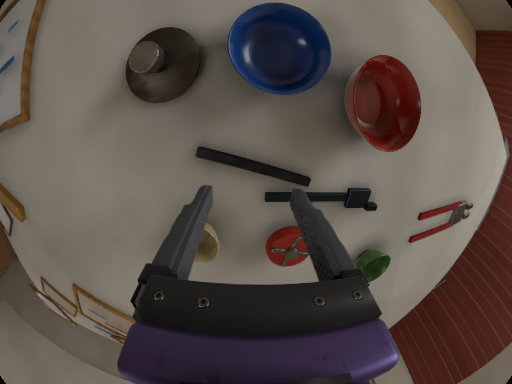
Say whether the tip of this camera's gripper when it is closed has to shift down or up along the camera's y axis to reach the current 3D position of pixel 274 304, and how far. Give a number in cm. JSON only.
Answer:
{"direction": "down", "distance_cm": 3.2}

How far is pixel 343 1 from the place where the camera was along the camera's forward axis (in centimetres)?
15.0

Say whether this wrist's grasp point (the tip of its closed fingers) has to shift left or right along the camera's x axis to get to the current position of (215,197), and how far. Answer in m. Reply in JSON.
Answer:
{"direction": "left", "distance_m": 0.055}

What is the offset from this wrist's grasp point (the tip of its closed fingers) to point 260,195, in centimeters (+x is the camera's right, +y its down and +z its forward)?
(1.0, 0.2, 10.5)

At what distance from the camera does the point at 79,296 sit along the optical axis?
38.4cm

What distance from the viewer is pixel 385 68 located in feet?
0.571

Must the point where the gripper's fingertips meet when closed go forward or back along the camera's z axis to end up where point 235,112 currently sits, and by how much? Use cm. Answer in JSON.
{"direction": "forward", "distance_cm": 5.2}

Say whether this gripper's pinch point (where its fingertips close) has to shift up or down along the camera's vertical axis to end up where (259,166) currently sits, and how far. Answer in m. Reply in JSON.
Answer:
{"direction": "up", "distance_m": 0.036}

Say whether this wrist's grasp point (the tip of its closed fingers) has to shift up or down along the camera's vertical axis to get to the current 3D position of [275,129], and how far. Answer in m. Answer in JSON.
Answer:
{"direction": "up", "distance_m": 0.083}

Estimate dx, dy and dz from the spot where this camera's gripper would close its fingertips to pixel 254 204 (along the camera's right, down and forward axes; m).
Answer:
(0.001, 0.015, 0.111)

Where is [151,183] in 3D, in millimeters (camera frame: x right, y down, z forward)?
(-154, -13, 251)

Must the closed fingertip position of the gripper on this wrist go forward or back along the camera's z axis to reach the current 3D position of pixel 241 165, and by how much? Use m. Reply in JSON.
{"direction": "forward", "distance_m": 0.073}

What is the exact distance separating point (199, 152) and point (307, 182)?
0.495 feet

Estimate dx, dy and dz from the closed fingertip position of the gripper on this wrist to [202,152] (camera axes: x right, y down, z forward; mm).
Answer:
(-64, -53, 61)

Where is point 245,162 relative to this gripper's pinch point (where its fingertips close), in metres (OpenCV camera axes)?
(-0.010, -0.041, 0.072)

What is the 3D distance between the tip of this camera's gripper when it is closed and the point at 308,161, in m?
0.125

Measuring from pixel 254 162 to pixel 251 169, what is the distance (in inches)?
0.40

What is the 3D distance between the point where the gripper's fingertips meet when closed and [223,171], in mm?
99

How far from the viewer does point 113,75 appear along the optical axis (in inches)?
6.86
